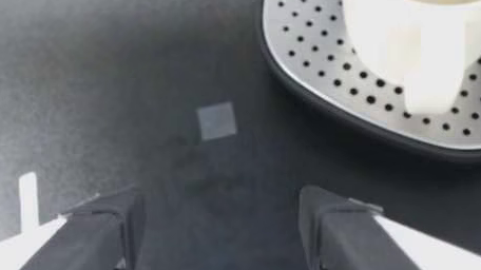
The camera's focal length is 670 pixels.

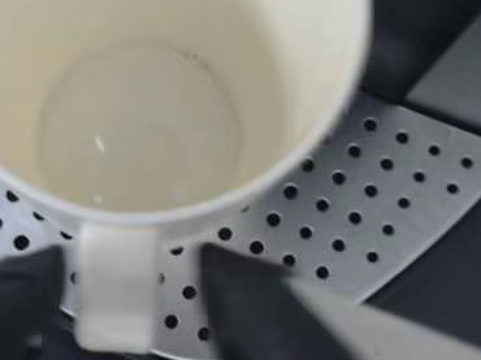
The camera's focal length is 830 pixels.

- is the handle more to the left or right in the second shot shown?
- left
